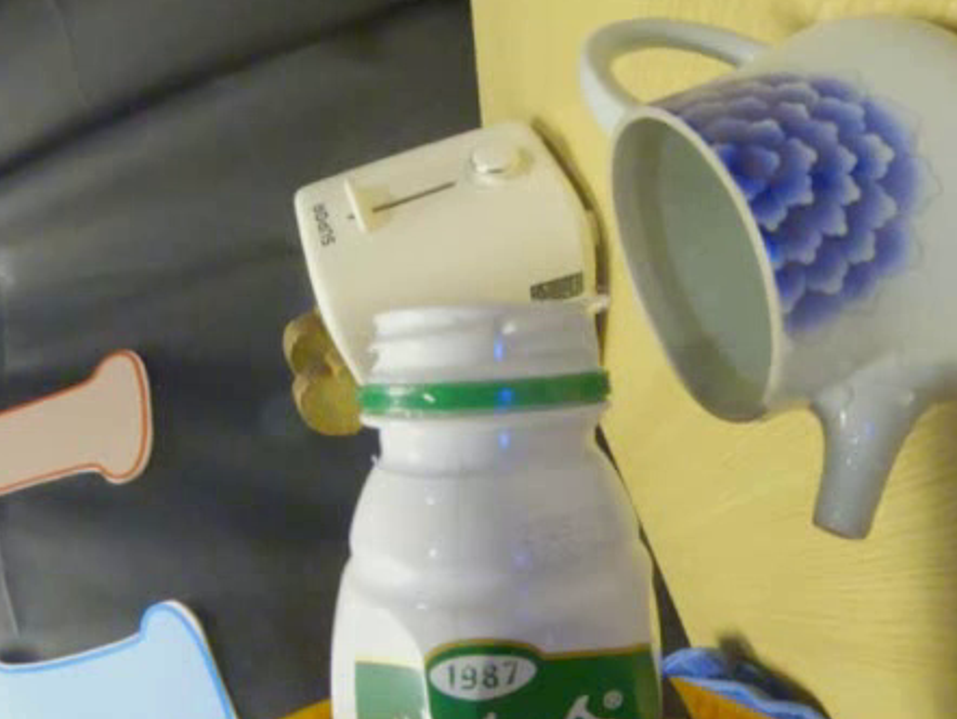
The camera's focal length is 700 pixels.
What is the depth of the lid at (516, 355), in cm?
10.6
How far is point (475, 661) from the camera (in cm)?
8.9
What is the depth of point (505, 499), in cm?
9.9
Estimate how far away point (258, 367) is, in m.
0.661
